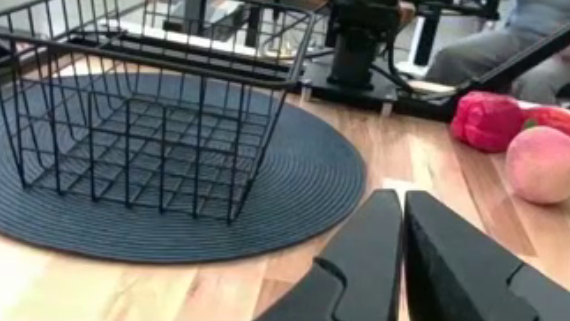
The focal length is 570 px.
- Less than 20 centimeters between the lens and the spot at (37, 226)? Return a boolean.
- False
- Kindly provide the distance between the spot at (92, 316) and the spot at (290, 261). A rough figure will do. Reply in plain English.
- Straight line: 14 centimeters.
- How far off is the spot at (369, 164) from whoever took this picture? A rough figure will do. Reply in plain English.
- 59 centimeters, roughly.
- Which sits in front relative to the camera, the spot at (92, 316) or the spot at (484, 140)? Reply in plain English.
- The spot at (92, 316), I think.
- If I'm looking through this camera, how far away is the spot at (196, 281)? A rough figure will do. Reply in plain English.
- 39 centimeters from the camera.
